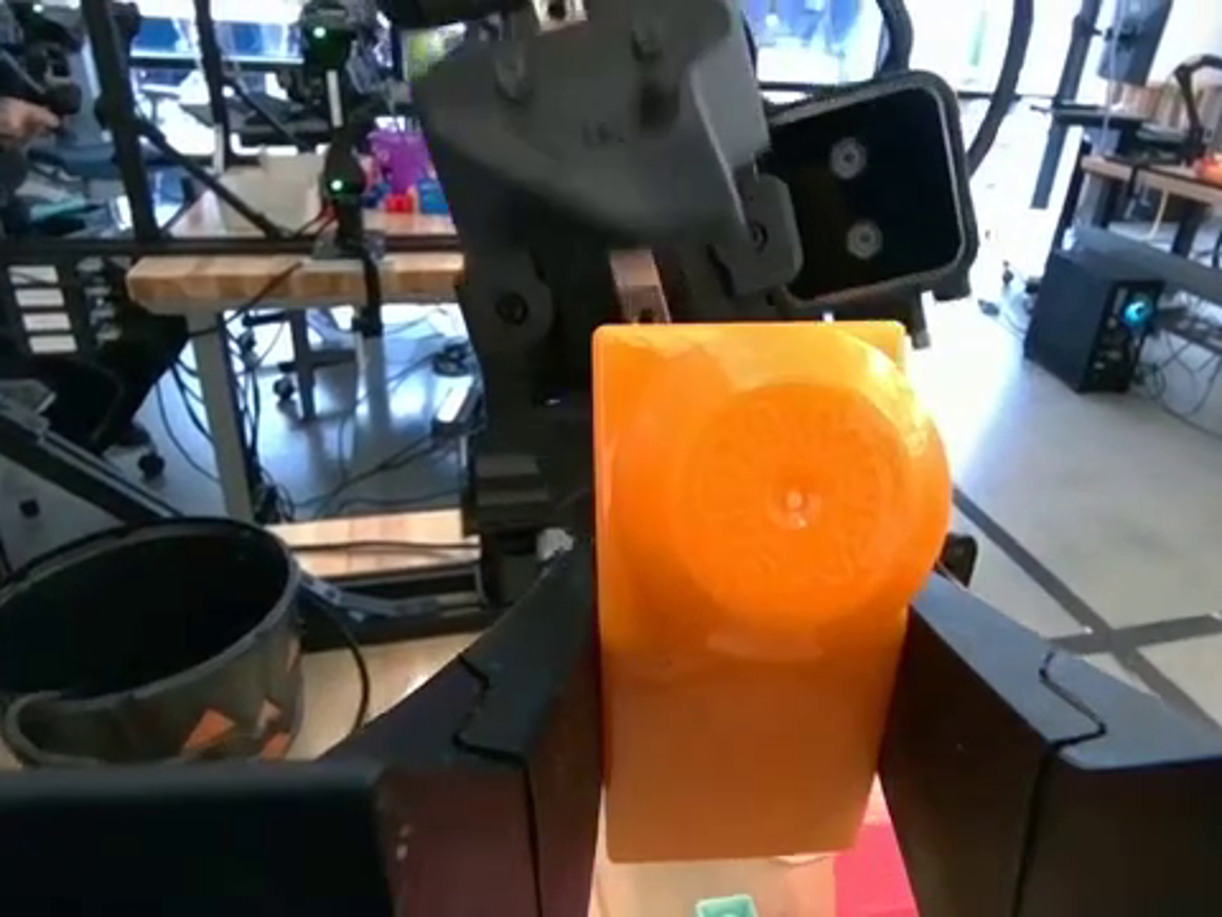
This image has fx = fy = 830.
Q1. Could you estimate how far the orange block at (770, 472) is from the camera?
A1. From the lens, the orange block at (770, 472) is about 6.7cm away.

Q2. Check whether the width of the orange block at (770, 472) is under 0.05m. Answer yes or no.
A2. Yes

